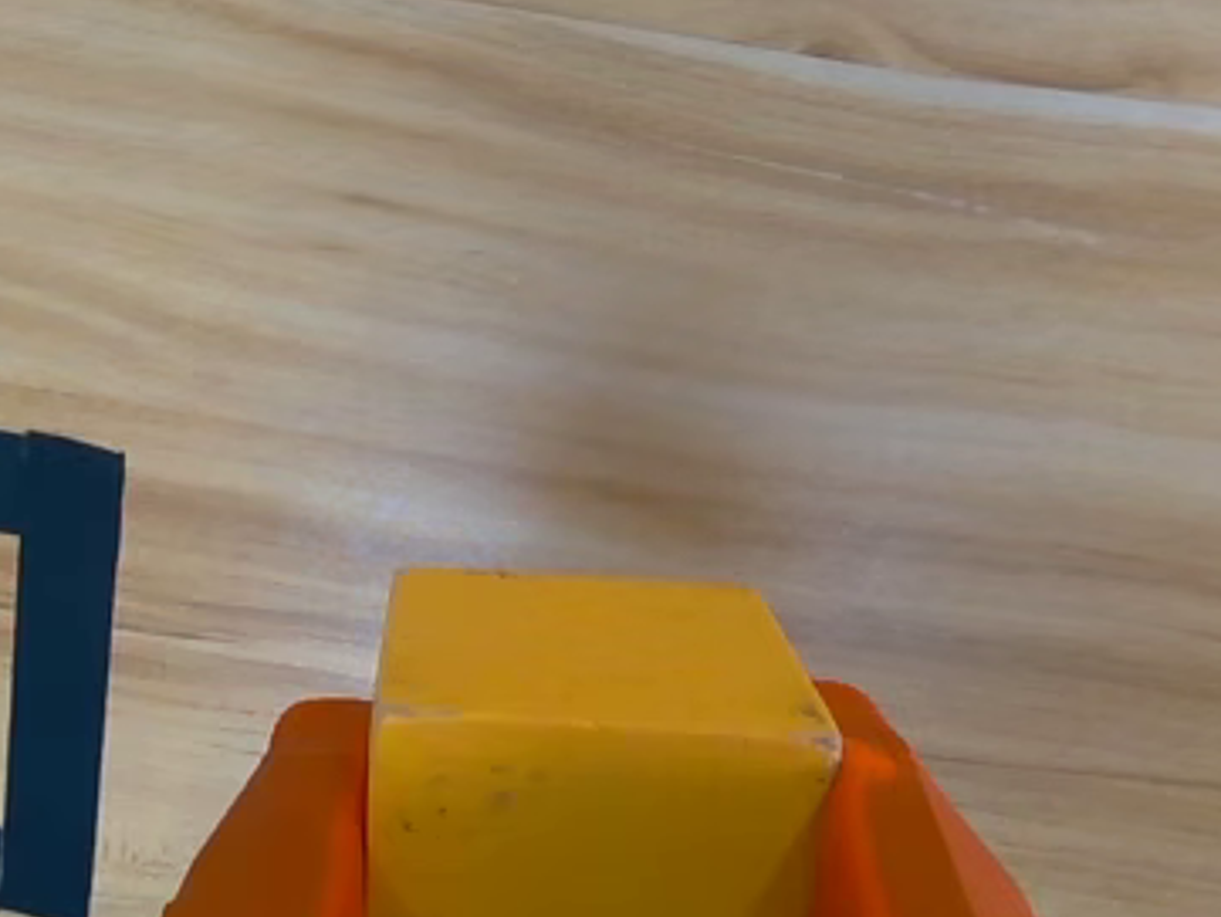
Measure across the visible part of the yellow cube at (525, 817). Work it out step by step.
True size ≈ 4.1 cm
Endpoints: (371, 809), (810, 833)
Size in pixels = √((810 − 371)² + (833 − 809)²) = 440 px
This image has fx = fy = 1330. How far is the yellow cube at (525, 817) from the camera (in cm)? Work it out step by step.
Depth = focal length × true size ÷ size in pixels = 1330 × 4.1 ÷ 440 = 12.4 cm
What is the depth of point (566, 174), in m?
0.23
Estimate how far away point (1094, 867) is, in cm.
25.9
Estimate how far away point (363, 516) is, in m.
0.25
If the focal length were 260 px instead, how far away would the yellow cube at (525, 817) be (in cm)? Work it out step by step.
Depth = focal length × true size ÷ size in pixels = 260 × 4.1 ÷ 440 = 2.4 cm
